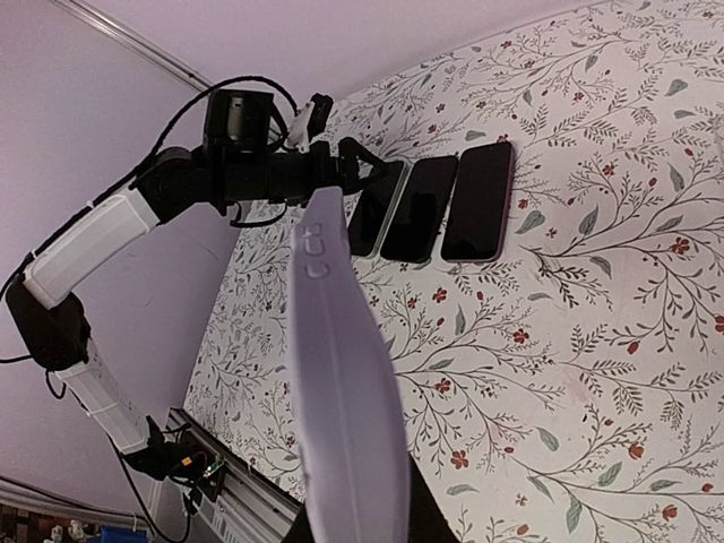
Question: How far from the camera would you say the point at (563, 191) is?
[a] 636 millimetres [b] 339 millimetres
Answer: [b] 339 millimetres

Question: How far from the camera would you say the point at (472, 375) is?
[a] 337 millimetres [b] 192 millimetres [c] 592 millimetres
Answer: [a] 337 millimetres

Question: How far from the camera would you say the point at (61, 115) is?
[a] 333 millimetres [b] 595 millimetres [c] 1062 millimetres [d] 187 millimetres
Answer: [b] 595 millimetres

